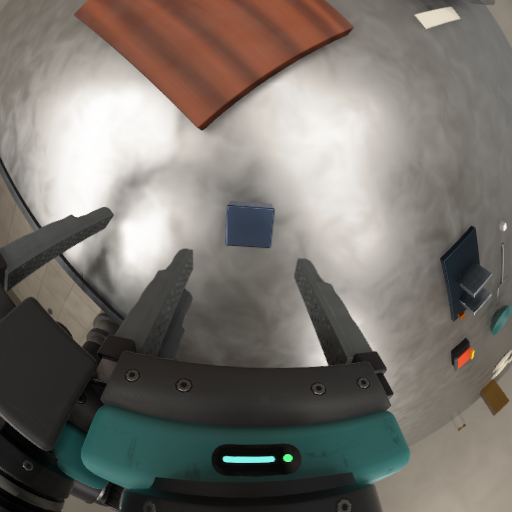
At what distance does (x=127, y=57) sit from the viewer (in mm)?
149

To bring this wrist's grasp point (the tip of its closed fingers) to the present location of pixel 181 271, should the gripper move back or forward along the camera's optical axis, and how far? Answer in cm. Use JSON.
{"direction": "back", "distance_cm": 3.8}

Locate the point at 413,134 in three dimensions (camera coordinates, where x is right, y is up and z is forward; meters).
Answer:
(0.210, 0.162, 0.209)

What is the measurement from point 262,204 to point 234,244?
0.176 ft

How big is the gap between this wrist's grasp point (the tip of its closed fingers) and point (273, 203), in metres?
0.109

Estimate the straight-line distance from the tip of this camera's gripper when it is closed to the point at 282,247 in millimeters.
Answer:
113

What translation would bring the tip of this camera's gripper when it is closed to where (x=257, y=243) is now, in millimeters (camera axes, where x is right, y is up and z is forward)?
(10, 19, 69)

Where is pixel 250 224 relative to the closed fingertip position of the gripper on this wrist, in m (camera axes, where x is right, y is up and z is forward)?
(0.003, 0.039, 0.060)

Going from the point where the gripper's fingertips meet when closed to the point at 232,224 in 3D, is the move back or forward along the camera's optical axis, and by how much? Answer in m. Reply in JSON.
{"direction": "forward", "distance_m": 0.060}

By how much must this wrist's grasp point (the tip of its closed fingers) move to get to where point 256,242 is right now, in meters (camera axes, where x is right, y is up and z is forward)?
(0.009, 0.020, 0.068)

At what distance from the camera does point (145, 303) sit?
94 mm

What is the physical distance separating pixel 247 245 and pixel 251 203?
47mm

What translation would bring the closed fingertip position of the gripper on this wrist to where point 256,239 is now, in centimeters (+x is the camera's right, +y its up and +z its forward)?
(0.9, 2.4, 6.7)

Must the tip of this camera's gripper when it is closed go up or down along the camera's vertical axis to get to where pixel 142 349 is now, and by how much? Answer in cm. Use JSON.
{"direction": "down", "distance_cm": 2.9}

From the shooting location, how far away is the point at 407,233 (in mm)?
265

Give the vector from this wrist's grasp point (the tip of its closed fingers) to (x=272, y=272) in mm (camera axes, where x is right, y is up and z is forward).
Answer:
(30, -16, 117)

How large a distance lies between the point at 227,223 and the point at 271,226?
4.6 centimetres

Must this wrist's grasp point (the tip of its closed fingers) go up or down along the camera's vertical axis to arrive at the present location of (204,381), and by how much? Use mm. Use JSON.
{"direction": "down", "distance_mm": 28}

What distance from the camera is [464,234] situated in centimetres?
26.2

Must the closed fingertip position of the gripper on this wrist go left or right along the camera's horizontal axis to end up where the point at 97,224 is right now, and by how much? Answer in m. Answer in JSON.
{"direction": "left", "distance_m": 0.101}
